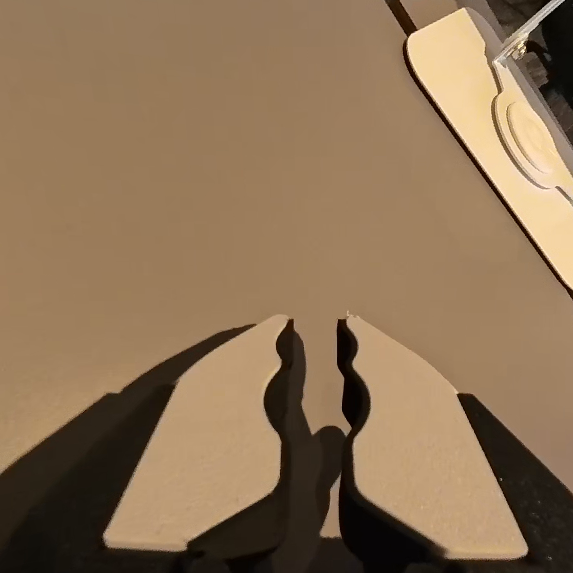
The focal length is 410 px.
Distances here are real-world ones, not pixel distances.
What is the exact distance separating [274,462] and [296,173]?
6.06 inches

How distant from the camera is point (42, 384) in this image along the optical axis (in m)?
0.118

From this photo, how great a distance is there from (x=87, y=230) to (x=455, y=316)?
179 mm

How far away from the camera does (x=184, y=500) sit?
0.217ft

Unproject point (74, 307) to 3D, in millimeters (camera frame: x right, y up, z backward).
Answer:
(-64, -8, -131)

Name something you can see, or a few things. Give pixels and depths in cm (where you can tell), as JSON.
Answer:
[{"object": "bare beige table", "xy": [88, 120], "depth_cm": 16.0}, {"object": "clear bracket", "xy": [509, 141]}]

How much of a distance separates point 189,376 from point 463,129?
27.8cm

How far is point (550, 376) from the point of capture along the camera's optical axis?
0.807 feet

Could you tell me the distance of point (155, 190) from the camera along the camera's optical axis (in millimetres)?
162

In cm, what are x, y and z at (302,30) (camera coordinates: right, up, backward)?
(1.0, 13.4, -24.7)

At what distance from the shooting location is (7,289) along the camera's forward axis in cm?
12.4

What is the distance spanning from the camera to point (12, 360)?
0.117 metres

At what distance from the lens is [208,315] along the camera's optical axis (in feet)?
0.495

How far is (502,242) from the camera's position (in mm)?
277
